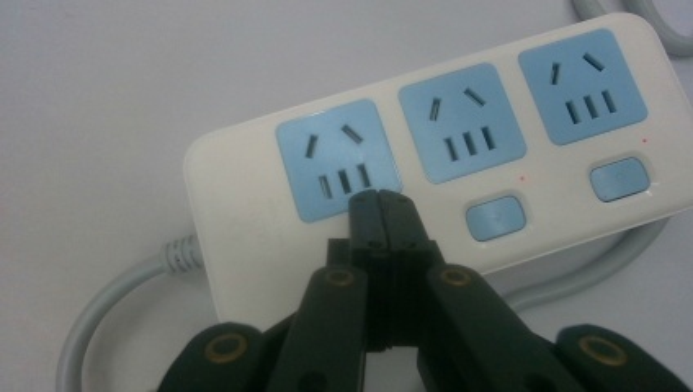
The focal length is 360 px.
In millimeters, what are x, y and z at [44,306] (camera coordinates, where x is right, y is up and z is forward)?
(-119, -44, 139)

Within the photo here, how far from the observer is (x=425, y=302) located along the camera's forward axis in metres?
0.072

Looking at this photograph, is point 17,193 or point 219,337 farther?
point 17,193

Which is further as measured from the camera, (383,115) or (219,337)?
(383,115)

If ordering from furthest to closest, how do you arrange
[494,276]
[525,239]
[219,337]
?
[494,276]
[525,239]
[219,337]

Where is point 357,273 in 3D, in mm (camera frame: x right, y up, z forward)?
(2, -16, 72)

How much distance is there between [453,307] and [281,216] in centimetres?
6.5

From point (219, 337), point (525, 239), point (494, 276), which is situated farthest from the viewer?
point (494, 276)

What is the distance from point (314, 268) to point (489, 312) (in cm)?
5.9

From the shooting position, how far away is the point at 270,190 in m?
0.113

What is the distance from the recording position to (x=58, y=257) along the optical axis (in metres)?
0.142

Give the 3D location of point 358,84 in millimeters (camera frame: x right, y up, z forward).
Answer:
(5, 47, 150)

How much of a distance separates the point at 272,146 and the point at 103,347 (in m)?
0.103

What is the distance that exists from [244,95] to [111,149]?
0.196 ft

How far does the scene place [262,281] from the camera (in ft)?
0.358

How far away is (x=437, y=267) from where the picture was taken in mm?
74

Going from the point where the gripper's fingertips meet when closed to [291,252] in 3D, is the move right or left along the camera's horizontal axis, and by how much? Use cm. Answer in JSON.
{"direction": "left", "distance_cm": 2.6}

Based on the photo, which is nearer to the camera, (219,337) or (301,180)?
(219,337)

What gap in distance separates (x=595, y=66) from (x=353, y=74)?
3.41 inches

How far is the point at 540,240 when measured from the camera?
0.357 ft

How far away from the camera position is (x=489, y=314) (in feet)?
0.198

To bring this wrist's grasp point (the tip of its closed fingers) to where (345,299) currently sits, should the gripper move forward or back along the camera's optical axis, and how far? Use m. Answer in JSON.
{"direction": "back", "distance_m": 0.048}

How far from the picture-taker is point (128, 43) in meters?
0.155

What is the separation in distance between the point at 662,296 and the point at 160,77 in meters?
0.220

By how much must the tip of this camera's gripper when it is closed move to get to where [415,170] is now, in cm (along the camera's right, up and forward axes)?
(1.3, 1.5, 0.0)

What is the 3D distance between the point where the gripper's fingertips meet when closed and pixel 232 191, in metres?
0.046

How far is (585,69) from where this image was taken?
11.6 cm
